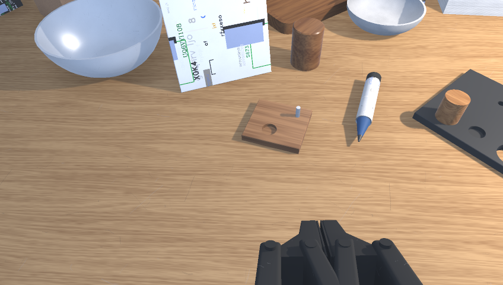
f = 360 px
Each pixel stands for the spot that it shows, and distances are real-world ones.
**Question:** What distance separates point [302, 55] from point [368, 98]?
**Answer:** Approx. 4 inches.

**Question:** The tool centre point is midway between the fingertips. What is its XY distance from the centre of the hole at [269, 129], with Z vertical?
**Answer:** Approx. 9 inches.

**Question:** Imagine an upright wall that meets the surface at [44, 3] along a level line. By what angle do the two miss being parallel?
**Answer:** Approx. 0 degrees.

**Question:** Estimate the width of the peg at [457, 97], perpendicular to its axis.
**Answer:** Approx. 1 inch.

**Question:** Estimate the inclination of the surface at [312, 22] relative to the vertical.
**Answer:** Approx. 90 degrees.

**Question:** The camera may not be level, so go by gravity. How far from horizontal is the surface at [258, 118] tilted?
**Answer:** Approx. 0 degrees.

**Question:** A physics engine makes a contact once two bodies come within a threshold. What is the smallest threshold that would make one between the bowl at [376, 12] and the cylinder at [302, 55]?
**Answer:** Approx. 3 inches.

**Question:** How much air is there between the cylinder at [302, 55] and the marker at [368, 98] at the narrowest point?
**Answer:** Approx. 3 inches.

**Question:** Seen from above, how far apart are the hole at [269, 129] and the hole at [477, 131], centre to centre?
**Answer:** Approx. 9 inches.

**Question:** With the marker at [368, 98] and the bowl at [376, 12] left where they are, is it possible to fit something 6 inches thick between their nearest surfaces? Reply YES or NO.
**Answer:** NO.

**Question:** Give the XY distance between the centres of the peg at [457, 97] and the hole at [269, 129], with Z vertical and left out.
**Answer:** Approx. 8 inches.

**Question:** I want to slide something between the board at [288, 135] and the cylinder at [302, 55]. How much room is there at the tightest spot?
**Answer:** Approx. 3 inches.

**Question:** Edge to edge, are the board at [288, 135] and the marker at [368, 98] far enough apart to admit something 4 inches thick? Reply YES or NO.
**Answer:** NO.

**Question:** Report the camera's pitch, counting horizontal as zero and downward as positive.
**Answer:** Approx. 49 degrees.

